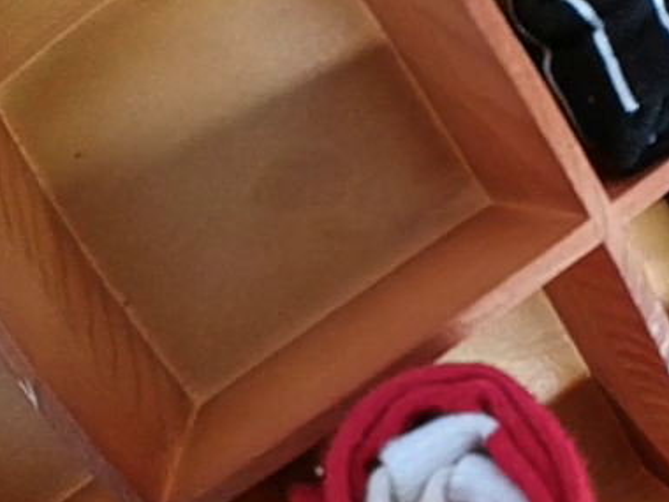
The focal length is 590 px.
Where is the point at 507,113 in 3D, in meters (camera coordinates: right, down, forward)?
(0.026, -0.021, 0.087)

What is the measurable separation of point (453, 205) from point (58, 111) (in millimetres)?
89

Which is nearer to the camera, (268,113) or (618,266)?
(618,266)

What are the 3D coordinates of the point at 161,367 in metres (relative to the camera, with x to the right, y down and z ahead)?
(-0.038, 0.025, 0.123)

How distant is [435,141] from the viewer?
0.124 m

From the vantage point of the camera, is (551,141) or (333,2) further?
(333,2)

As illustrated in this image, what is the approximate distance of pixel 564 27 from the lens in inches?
3.38

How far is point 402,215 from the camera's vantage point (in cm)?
12.6

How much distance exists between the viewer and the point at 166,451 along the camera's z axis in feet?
0.325

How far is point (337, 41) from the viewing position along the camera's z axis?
12.0cm

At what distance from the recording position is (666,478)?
0.122 m

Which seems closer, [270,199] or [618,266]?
[618,266]

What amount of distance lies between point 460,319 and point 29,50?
10.3cm

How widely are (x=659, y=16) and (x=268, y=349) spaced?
0.100 meters

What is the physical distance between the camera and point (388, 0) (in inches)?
4.16

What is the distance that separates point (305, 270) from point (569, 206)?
0.059 metres

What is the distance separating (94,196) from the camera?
0.395 feet

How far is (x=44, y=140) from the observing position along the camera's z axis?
0.118m

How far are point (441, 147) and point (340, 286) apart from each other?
3.7cm

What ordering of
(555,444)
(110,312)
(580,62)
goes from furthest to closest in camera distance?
(110,312)
(580,62)
(555,444)

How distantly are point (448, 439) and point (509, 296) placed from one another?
0.024 meters

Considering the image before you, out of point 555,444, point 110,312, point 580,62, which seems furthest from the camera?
point 110,312

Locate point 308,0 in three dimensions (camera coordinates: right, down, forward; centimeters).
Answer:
(-0.7, -5.3, 11.9)
